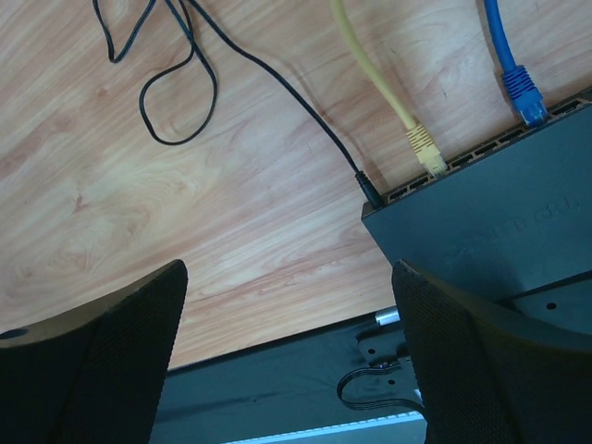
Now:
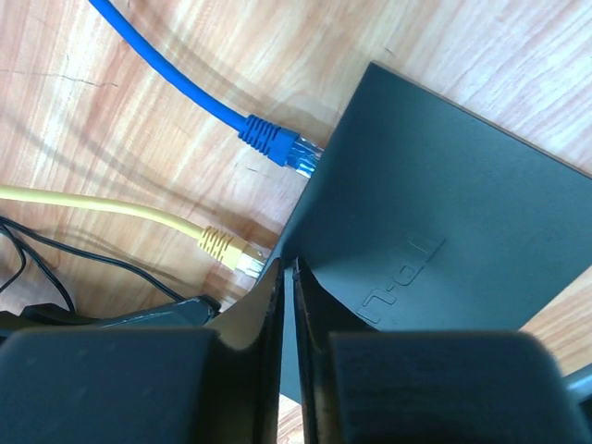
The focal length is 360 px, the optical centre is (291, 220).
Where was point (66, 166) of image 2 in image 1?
out of view
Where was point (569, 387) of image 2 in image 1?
on the gripper
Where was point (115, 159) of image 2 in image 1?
out of view
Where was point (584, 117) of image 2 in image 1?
out of view
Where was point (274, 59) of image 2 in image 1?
out of view
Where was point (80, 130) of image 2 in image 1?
out of view
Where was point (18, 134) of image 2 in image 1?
out of view
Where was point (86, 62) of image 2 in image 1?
out of view
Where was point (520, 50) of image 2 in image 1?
out of view
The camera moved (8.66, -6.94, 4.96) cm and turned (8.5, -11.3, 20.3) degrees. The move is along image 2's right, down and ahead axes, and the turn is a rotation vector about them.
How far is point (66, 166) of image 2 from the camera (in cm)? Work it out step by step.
Same point in image 1: out of view, so can't triangulate
Depth ~ 19.1 cm
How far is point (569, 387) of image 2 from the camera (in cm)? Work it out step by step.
Same point in image 1: it moves with the camera, so can't triangulate
Depth ~ 3.1 cm
